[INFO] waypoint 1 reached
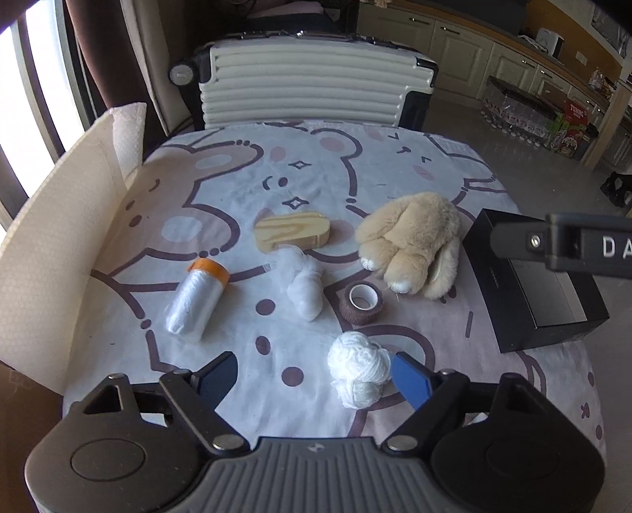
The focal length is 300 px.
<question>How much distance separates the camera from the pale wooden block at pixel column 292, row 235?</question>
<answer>349 mm</answer>
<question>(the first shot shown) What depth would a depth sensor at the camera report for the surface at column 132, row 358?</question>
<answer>278 mm</answer>
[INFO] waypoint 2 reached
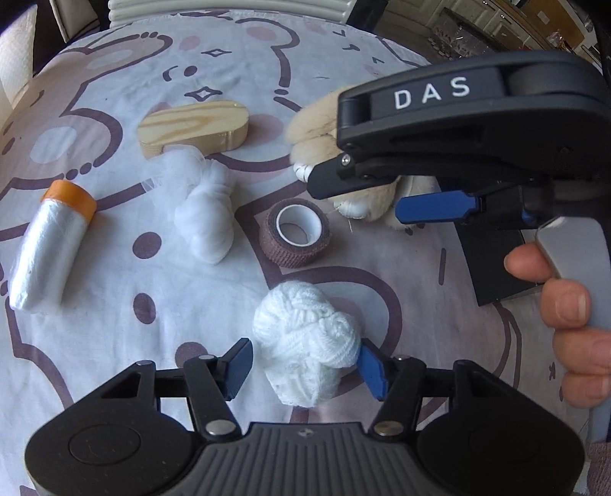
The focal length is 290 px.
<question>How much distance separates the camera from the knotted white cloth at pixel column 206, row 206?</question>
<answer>155 mm</answer>
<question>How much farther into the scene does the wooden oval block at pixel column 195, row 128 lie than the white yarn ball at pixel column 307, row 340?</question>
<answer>57 mm</answer>
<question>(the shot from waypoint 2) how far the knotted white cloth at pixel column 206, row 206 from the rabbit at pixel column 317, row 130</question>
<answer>102 mm</answer>
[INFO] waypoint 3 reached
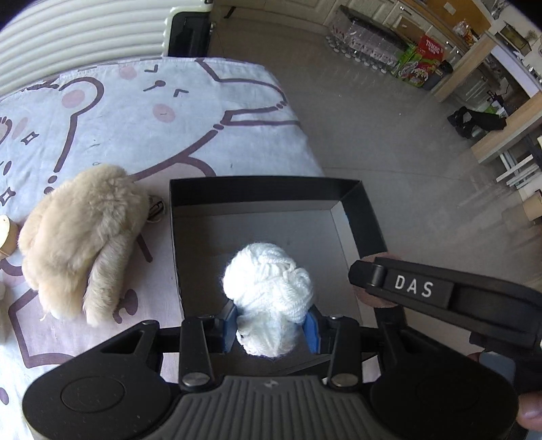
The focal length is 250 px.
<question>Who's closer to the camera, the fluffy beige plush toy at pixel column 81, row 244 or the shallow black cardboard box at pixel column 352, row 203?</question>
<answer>the fluffy beige plush toy</answer>
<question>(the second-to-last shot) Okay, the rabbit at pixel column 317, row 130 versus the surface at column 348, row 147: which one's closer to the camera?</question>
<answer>the surface at column 348, row 147</answer>
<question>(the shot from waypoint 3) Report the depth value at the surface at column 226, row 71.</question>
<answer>364 mm</answer>
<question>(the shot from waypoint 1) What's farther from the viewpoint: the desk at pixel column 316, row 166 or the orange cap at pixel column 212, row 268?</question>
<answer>the desk</answer>
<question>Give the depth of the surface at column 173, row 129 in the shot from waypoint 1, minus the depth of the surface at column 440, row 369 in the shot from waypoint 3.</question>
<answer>468 mm</answer>
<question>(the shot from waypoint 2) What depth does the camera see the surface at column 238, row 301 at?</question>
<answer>181 mm</answer>
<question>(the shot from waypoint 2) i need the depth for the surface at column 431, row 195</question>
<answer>164 mm</answer>
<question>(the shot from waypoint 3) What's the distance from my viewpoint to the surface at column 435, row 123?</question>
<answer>1054 mm</answer>
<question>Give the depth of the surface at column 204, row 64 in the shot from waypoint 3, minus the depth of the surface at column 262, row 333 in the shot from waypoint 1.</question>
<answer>47 mm</answer>
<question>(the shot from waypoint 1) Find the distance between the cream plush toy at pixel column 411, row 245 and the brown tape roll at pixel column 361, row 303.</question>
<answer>84 mm</answer>
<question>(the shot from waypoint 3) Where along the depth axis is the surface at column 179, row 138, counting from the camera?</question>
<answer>288 mm</answer>
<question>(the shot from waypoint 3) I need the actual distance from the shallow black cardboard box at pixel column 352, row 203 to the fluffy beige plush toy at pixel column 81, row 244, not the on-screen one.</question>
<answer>274 mm</answer>
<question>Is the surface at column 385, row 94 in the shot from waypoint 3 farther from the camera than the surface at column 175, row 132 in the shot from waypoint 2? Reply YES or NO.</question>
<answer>YES</answer>
